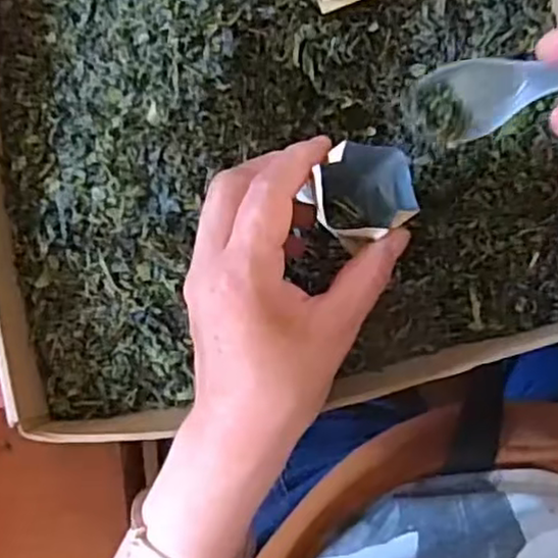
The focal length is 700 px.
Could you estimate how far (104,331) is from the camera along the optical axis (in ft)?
1.27

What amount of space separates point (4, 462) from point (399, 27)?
464 mm

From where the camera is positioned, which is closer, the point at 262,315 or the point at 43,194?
the point at 262,315

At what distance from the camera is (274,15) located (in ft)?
1.16

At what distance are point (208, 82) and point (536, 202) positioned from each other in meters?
0.19

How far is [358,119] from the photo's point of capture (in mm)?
399

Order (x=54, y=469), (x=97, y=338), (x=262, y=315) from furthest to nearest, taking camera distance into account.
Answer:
(x=54, y=469) > (x=97, y=338) > (x=262, y=315)

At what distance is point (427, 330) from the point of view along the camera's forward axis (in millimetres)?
391

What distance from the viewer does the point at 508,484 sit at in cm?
35.0

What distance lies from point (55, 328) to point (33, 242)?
49 millimetres

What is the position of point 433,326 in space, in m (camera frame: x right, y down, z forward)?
(0.086, 0.027, 0.390)

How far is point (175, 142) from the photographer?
0.36m

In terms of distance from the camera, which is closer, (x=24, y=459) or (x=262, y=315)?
(x=262, y=315)

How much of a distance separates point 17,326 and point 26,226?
0.185 ft

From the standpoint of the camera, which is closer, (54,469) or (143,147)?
(143,147)

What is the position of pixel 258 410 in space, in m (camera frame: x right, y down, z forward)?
(-0.009, 0.057, 0.304)

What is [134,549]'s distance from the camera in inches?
12.92

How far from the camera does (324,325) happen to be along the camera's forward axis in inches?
12.19

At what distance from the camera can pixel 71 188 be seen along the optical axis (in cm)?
38.1

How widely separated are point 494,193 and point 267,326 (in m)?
0.17

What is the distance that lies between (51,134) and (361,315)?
0.21 meters

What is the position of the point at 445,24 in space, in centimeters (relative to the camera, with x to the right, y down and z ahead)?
(8.9, -13.6, 36.9)

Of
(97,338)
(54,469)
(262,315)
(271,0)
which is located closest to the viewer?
(262,315)
